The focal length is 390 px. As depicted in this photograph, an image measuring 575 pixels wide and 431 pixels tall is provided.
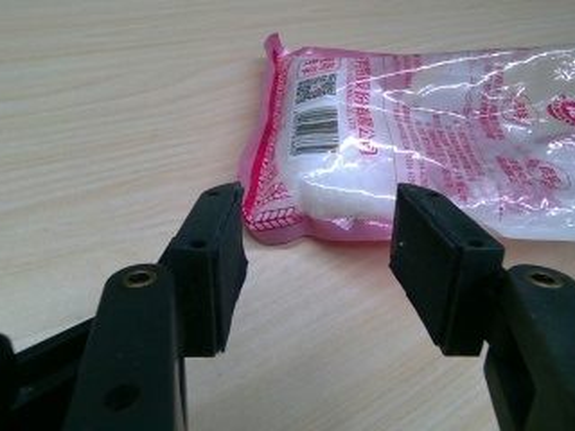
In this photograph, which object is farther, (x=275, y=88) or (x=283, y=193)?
(x=275, y=88)

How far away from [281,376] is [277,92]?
15.5 cm

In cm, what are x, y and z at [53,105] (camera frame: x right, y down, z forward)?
(-12.4, -5.9, 20.8)

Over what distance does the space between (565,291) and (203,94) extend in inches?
8.47

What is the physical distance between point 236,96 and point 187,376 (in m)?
0.166

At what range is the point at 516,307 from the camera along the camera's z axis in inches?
2.52

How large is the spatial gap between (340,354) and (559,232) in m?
0.103

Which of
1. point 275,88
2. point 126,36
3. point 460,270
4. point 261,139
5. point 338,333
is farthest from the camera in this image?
point 126,36

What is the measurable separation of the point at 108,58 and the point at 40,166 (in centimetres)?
9.7

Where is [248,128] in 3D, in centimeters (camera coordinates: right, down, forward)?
(-2.2, -5.0, 22.3)

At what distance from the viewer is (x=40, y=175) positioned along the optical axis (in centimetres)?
17.9

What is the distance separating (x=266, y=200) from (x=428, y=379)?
9.7 cm

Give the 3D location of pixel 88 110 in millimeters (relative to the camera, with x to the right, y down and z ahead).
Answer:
(-106, -56, 210)

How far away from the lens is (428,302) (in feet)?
0.279

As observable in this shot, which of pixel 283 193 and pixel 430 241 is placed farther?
pixel 283 193

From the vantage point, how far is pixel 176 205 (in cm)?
18.0

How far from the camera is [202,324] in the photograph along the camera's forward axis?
8.2 centimetres

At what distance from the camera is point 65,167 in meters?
0.184

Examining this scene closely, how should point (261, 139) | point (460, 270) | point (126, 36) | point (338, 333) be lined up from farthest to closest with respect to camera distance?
1. point (126, 36)
2. point (261, 139)
3. point (338, 333)
4. point (460, 270)

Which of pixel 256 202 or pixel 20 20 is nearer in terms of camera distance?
pixel 256 202

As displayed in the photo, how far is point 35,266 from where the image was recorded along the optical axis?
151 mm

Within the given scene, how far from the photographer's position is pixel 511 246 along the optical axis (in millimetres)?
199

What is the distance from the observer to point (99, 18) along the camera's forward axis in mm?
269
